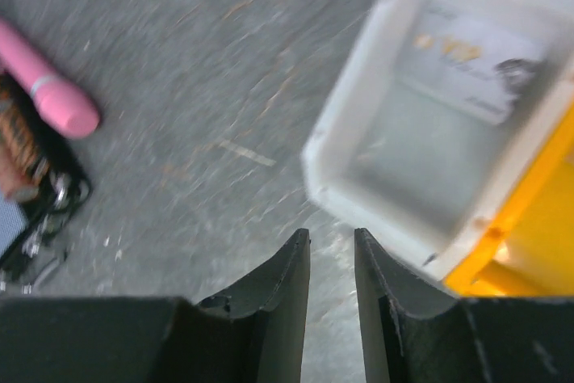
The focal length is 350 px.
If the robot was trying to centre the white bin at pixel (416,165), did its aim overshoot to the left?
yes

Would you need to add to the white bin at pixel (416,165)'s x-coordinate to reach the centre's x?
no

